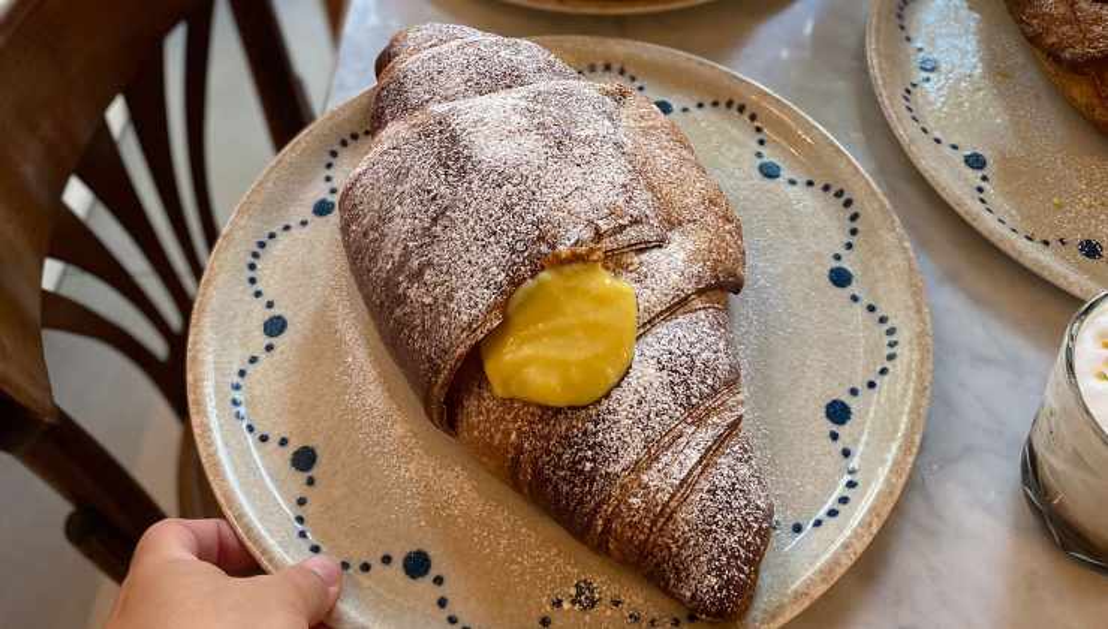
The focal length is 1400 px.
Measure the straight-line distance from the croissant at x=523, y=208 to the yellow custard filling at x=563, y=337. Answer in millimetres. Somewhere around 36 mm.
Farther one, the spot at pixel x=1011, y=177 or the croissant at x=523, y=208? the spot at pixel x=1011, y=177
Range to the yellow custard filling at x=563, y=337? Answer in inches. The yellow custard filling at x=563, y=337 sits about 13.6 in away.
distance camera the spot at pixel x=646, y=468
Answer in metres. The spot at pixel x=646, y=468 sits about 0.334 m away.
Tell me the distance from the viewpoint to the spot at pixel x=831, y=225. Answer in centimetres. Its depth is about 41.1 cm.
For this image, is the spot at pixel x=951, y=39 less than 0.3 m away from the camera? no
